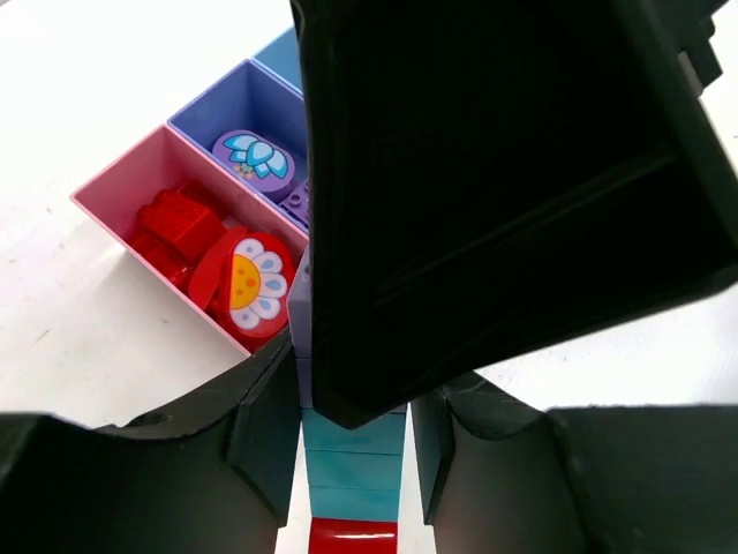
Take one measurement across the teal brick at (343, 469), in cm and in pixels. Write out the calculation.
Real size ~ 3.2 cm
Edge pixels: (307, 468), (402, 472)
Size in the image = sqrt((402 - 307)**2 + (472 - 468)**2) = 95 px
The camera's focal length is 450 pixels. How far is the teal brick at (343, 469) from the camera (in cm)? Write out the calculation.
Depth = focal length * real size / size in the image = 450 * 3.2 / 95 = 15.2 cm
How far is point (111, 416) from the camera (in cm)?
28.8
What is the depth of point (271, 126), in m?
0.353
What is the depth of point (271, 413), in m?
0.098
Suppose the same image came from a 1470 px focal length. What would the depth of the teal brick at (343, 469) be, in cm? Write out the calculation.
Depth = focal length * real size / size in the image = 1470 * 3.2 / 95 = 49.5 cm
